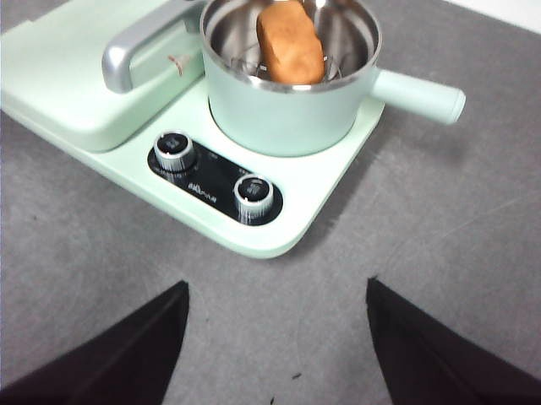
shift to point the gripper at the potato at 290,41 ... Right 0.01 meters, up 0.08 meters.
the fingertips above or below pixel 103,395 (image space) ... Above.
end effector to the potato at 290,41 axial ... 0.25 meters.
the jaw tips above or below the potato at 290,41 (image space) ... Below.
